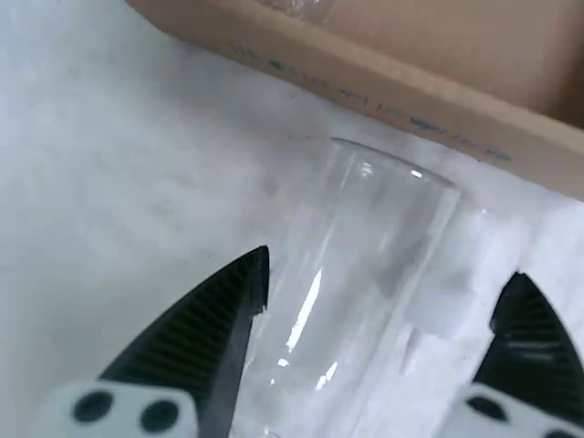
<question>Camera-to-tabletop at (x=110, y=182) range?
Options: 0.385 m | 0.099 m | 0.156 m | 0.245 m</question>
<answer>0.156 m</answer>
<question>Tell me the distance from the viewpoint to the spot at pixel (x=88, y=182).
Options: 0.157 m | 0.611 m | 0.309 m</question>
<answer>0.157 m</answer>
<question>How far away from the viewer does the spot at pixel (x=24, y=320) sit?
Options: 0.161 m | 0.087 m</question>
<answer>0.161 m</answer>
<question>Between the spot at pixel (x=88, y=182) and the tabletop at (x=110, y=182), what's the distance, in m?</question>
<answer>0.009 m.</answer>
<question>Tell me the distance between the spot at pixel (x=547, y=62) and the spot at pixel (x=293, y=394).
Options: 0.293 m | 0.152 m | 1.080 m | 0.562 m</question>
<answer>0.152 m</answer>
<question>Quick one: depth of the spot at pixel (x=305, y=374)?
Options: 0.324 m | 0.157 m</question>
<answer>0.157 m</answer>
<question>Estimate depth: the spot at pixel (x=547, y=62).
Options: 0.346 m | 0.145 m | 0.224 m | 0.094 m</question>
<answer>0.145 m</answer>
